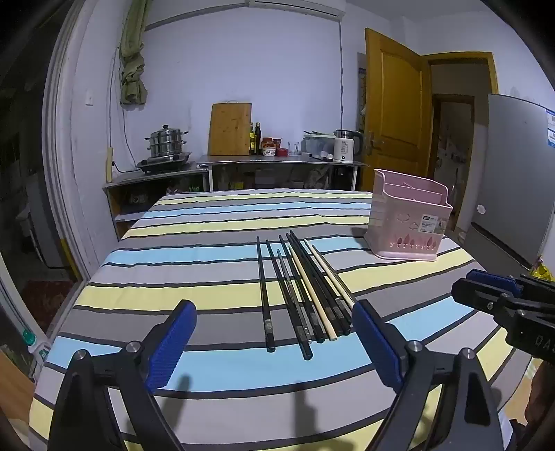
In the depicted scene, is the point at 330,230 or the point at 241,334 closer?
the point at 241,334

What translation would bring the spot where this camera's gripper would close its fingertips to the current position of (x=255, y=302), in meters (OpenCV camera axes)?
(-0.023, 0.036, 0.114)

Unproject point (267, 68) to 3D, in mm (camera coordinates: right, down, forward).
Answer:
(-62, -1396, 1290)

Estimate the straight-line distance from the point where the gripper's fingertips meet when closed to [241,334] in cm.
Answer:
10.0

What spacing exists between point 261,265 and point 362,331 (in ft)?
0.75

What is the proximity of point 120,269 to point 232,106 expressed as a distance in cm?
154.2

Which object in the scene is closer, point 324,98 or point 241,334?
point 241,334

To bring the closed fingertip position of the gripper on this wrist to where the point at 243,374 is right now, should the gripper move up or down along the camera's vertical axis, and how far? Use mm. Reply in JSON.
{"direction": "down", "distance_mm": 82}

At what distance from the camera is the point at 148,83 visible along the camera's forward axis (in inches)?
44.01

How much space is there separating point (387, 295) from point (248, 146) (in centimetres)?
152.6

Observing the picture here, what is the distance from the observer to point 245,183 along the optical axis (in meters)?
1.60

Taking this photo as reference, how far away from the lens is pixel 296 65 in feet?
4.29

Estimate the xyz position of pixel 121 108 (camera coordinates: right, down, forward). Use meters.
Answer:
(-1.151, -1.008, 1.048)

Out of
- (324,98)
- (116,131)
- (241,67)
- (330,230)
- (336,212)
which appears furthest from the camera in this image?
(324,98)

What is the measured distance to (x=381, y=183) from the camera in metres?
0.32

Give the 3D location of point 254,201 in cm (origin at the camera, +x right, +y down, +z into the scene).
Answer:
(-5.4, -11.1, 56.8)

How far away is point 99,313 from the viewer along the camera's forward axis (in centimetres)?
19.2

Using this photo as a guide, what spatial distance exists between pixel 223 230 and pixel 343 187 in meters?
1.49

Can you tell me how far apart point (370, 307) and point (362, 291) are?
17.9cm

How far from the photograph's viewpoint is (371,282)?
27.5 centimetres

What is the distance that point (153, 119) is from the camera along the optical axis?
1.29m

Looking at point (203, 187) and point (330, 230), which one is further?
point (203, 187)

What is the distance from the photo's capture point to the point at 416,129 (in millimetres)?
1405

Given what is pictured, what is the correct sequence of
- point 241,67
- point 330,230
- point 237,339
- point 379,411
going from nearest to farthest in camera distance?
point 379,411
point 237,339
point 330,230
point 241,67

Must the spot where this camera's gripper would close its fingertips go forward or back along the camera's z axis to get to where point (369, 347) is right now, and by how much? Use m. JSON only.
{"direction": "back", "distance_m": 0.047}

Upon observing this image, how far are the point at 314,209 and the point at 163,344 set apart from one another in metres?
0.49

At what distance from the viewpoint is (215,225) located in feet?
1.40
